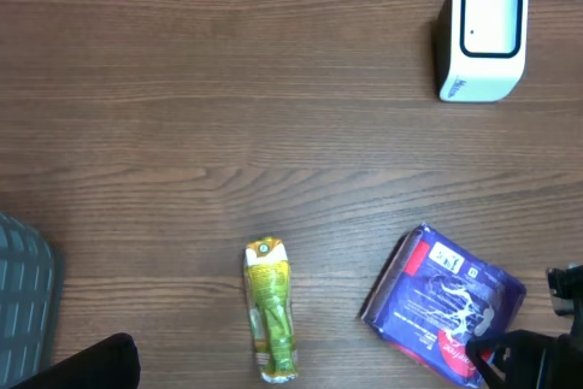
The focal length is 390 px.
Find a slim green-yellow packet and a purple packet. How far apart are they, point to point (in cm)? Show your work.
Slim green-yellow packet: at (266, 264), depth ≈ 37.8 cm
Purple packet: at (446, 299), depth ≈ 38.6 cm
Gap across the image ≈ 17.9 cm
Depth gap = 38.6 - 37.8 = 0.8 cm
Total distance = √(gap across the image² + depth gap²) = √(17.9² + 0.8²) = 17.9 cm
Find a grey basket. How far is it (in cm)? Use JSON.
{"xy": [6, 266], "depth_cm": 31.2}
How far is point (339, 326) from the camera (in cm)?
42.8
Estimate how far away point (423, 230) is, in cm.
40.4
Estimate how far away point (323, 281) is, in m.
0.436
